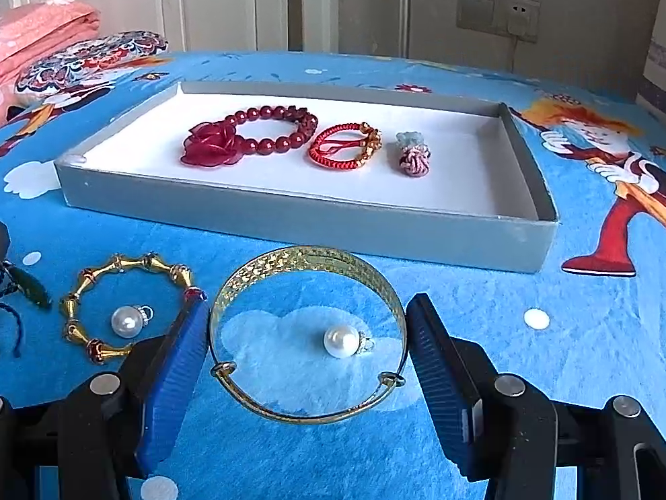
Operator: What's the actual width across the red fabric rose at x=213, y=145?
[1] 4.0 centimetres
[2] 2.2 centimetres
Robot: 1
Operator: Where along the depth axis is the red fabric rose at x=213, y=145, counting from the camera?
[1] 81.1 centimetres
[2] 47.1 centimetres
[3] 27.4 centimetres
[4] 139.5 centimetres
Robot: 3
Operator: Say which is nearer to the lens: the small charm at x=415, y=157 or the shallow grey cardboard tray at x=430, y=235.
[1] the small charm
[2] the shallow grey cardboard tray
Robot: 2
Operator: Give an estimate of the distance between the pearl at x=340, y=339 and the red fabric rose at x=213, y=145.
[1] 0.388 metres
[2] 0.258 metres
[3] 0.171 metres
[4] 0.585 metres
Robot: 3
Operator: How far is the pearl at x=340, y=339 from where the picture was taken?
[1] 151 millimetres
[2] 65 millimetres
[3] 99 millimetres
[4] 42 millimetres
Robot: 1
